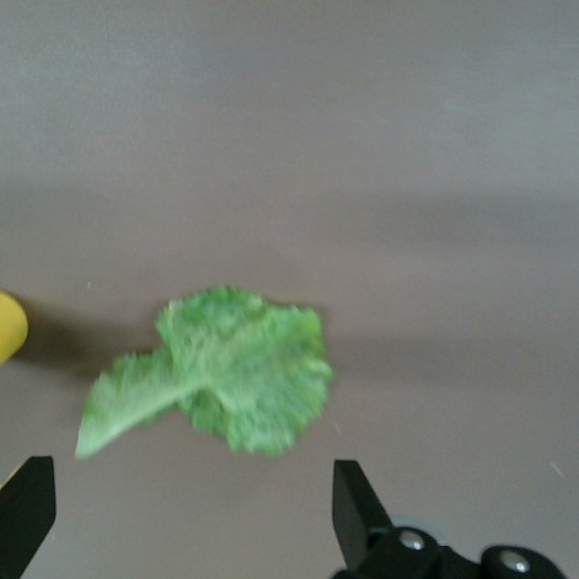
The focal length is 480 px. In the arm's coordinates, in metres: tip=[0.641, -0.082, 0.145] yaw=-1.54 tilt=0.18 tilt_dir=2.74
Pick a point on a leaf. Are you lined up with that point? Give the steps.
Leaf: at (224, 375)
Spot straight below the gripper: (227, 326)
Offset right in the image: about -0.002 m
Offset up in the image: about -0.030 m
Image right, in the arm's axes = (cos(yaw), sin(yaw)) = (cos(-1.54), sin(-1.54)) = (0.031, -1.000)
Image up, in the arm's axes = (-sin(yaw), cos(yaw)) = (1.000, 0.031)
Move = offset right * image right + offset up * image up = -0.002 * (0.031, -1.000) + (-0.030) * (1.000, 0.031) = (-0.030, 0.001) m
New position = tip + move = (0.641, -0.082) + (-0.030, 0.001) = (0.611, -0.081) m
Length of the move = sqrt((-0.030)^2 + 0.001^2) = 0.030 m
Lined up (within 0.02 m)? 0.030 >= 0.02, so no
